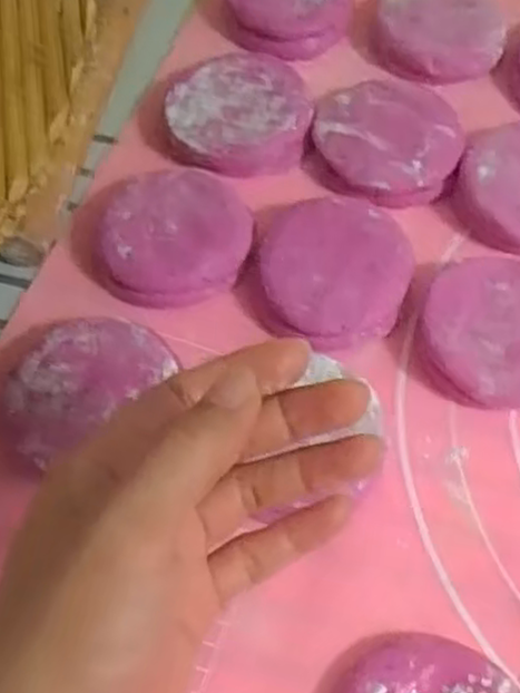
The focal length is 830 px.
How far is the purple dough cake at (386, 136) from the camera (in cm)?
42.6
